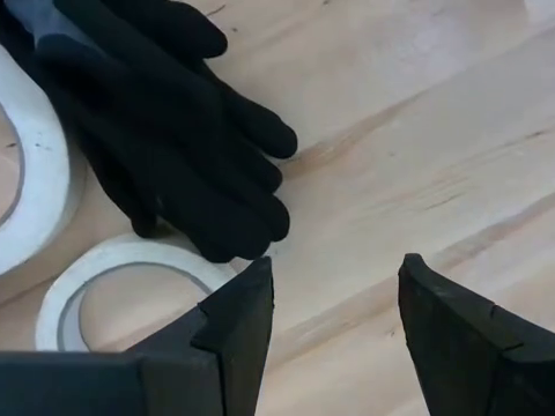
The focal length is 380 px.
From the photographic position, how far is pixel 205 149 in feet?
0.48

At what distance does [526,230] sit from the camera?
8.33 inches

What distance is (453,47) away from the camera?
0.606 feet

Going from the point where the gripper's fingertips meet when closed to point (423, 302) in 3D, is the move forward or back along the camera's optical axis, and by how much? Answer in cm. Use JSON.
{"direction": "back", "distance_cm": 2.6}

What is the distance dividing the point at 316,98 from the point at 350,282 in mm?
102

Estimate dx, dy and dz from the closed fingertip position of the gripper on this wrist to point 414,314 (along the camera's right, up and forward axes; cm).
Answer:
(1.5, -0.6, -2.0)

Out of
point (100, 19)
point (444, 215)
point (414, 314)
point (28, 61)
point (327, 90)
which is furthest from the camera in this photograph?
point (444, 215)

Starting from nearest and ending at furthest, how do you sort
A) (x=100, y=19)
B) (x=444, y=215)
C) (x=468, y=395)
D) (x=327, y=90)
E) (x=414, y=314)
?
(x=468, y=395) → (x=414, y=314) → (x=100, y=19) → (x=327, y=90) → (x=444, y=215)

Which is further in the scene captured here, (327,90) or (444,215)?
(444,215)

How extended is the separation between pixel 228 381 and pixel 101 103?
0.10 m

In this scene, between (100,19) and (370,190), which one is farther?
(370,190)

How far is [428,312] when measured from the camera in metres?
0.08

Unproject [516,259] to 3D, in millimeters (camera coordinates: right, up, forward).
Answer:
(145, -31, 216)

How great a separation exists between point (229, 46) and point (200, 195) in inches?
2.99

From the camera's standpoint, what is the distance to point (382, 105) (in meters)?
0.19

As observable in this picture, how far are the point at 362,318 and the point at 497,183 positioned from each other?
4.32 inches

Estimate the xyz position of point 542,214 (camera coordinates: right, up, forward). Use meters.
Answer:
(0.158, -0.004, 0.210)

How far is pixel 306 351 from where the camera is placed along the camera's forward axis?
0.717 feet

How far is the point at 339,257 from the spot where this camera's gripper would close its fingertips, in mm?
100

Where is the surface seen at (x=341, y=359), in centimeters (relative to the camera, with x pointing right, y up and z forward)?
(3.9, -9.2, 22.2)

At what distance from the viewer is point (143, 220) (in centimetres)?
17.5

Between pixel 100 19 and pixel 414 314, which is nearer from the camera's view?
pixel 414 314

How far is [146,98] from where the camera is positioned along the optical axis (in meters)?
0.13

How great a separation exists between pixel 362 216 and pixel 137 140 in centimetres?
12.0

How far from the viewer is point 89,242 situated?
194 millimetres

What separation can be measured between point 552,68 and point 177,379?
23.7cm

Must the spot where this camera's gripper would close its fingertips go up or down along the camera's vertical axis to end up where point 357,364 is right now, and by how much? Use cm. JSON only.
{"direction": "down", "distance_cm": 7.5}
